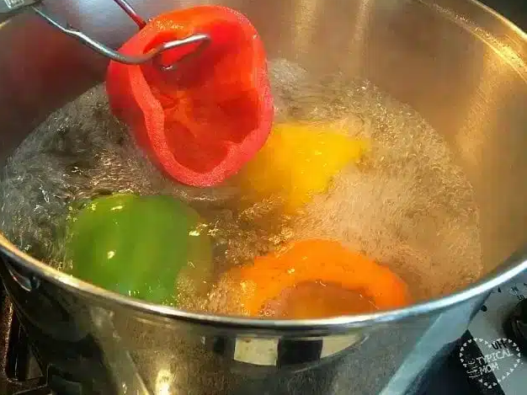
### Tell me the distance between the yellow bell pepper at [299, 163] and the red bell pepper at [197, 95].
Roughly 7.1 cm.

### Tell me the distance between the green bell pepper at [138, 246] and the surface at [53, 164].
Roughly 9.1 cm.

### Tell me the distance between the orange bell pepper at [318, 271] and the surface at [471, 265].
Roughly 8.6 cm.

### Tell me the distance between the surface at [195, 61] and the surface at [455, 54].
Roughly 14.3 cm.

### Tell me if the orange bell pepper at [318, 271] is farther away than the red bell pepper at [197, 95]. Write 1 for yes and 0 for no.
0

